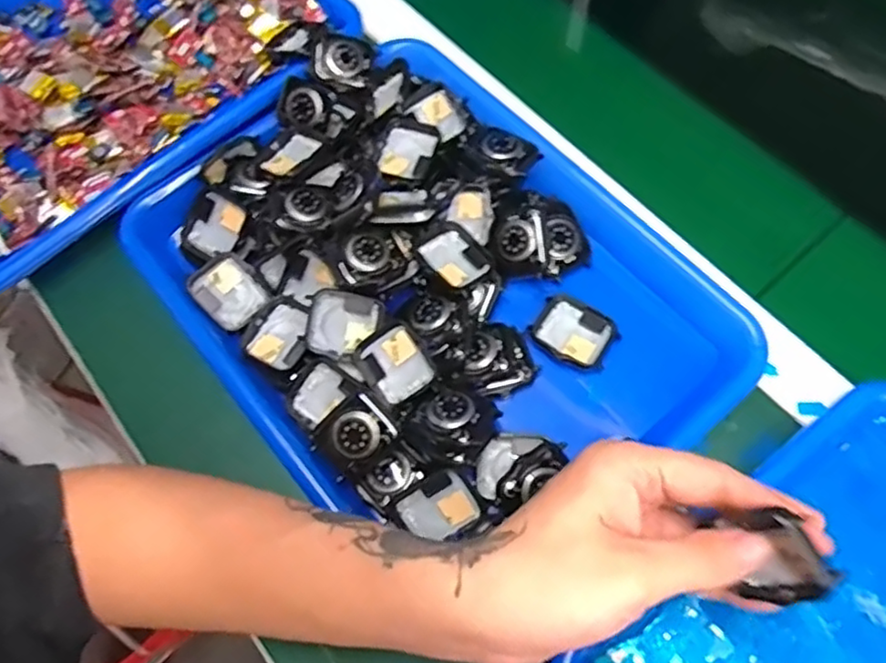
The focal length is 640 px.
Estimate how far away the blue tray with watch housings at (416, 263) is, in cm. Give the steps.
Edges: (382, 45), (695, 441)
Real size ~ 30.1 cm
Size in pixels = sqrt((695 - 382)**2 + (441 - 45)**2) = 505 px
Depth = focal length * real size / size in pixels = 640 * 30.1 / 505 = 38.1 cm
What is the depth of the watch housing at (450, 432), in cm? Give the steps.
Edges: (402, 428), (496, 428)
Real size ~ 5.0 cm
Size in pixels = 496 - 402 = 94 px
Depth = focal length * real size / size in pixels = 640 * 5.0 / 94 = 34.0 cm
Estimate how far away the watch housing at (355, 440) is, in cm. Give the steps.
Edges: (329, 461), (381, 410)
Real size ~ 3.9 cm
Size in pixels = sqrt((381 - 329)**2 + (461 - 410)**2) = 73 px
Depth = focal length * real size / size in pixels = 640 * 3.9 / 73 = 34.2 cm
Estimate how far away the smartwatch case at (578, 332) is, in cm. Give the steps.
Edges: (540, 314), (604, 353)
Real size ~ 4.5 cm
Size in pixels = sqrt((604 - 540)**2 + (353 - 314)**2) = 75 px
Depth = focal length * real size / size in pixels = 640 * 4.5 / 75 = 38.4 cm
